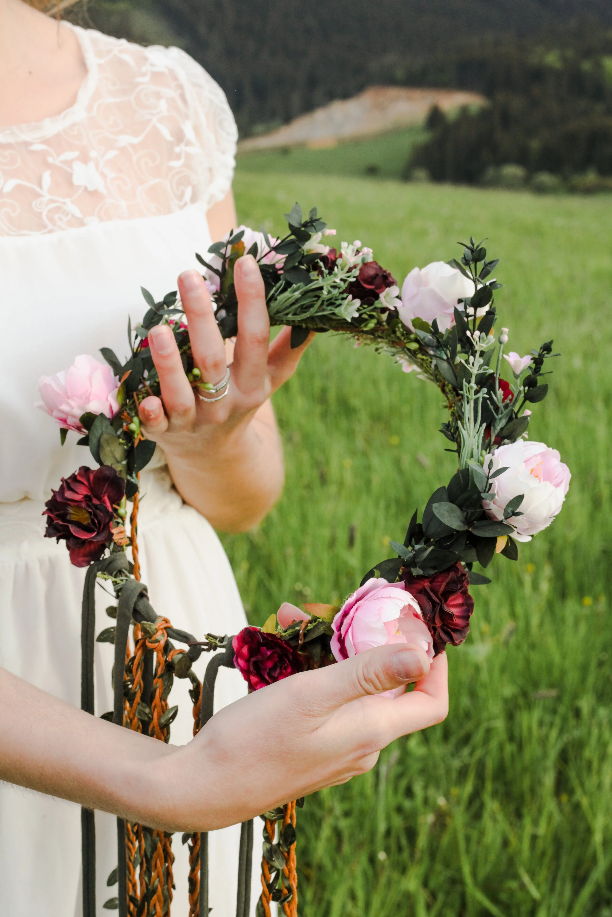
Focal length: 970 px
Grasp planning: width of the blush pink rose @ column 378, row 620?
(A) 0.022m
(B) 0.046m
B
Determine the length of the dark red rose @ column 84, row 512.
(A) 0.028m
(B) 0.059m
B
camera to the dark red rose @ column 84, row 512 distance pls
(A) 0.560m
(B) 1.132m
A
